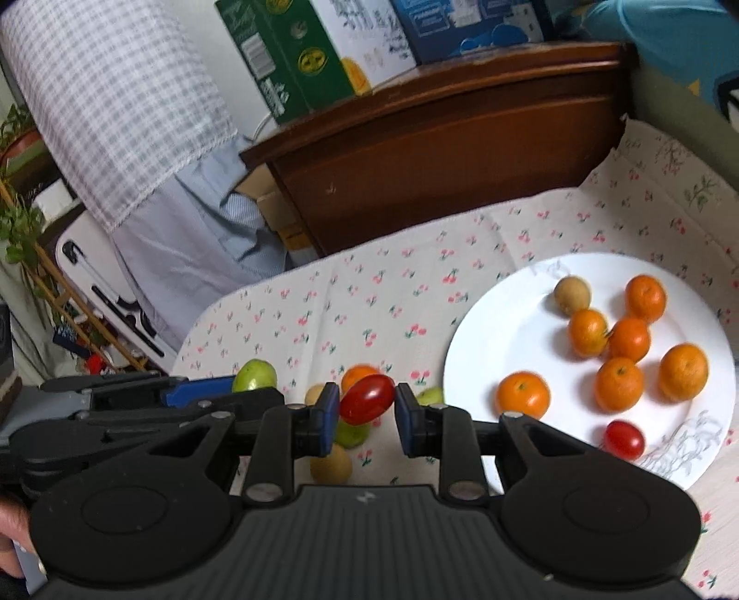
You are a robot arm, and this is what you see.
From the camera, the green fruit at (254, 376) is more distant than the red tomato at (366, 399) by 44 mm.
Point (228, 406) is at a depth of 154 mm.
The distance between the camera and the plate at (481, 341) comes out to 233 mm.
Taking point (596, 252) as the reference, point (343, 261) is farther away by 145 mm.
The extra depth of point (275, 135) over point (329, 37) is 93 mm.
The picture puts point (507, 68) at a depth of 256 mm.
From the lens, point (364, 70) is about 332 mm away.
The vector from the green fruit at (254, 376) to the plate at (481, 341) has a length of 153 mm.
